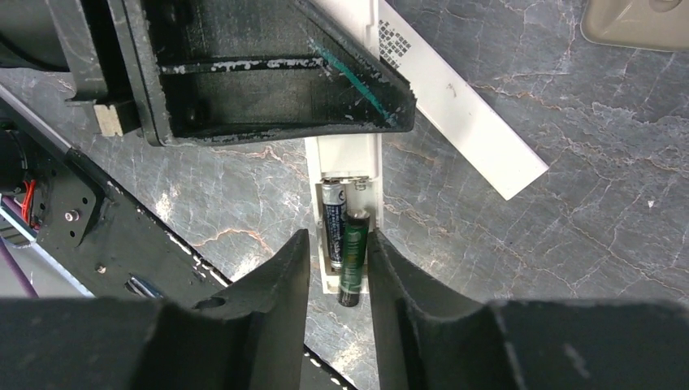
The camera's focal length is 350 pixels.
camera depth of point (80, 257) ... 33 centimetres
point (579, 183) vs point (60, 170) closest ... point (579, 183)
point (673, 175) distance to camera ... 18 centimetres
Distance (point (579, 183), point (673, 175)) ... 4 centimetres
